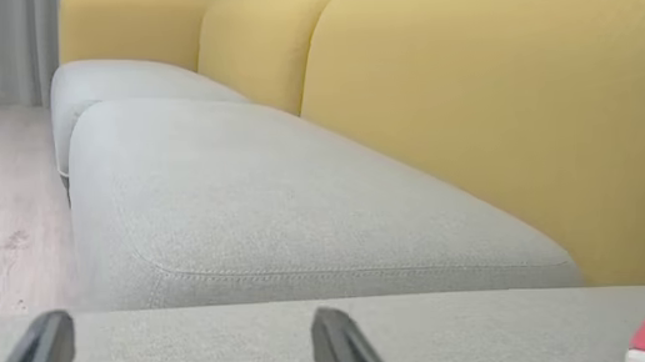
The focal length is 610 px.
[INFO] the surface at (140,288) depth from viewpoint: 60 cm.
[INFO] real distance the surface at (578,262) to the surface at (504,74): 31 cm.
[INFO] measured depth of the surface at (500,140): 101 cm.
[INFO] the surface at (624,184) / the surface at (500,140) distance: 22 cm.
[INFO] the surface at (624,184) depth estimate: 82 cm.
[INFO] the surface at (504,74) behind the surface at (578,262) (depth): 17 cm.
[INFO] farther from lens, the surface at (111,330) or the surface at (205,29): The surface at (205,29).
